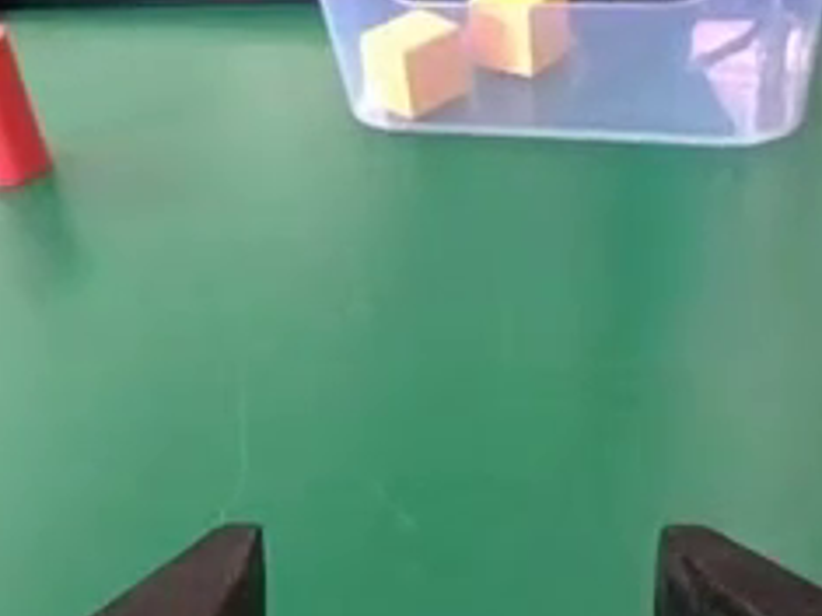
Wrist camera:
Query: How wide is the yellow cube at (411, 47), so I know how far to open the claw (m)? Tell me briefly.
Result: The yellow cube at (411, 47) is roughly 0.041 m across.
